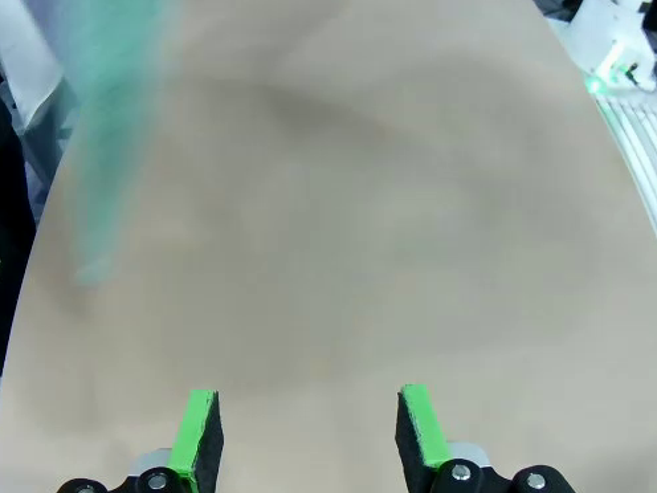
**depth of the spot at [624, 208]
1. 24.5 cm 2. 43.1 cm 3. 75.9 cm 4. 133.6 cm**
2

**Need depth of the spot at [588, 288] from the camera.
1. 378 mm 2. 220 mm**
1

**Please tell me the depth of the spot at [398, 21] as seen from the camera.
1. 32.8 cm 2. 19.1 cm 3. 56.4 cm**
3

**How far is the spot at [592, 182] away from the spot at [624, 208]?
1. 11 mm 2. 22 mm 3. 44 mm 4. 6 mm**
3

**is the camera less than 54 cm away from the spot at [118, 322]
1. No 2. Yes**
2

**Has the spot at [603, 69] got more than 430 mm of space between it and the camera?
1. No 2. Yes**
2

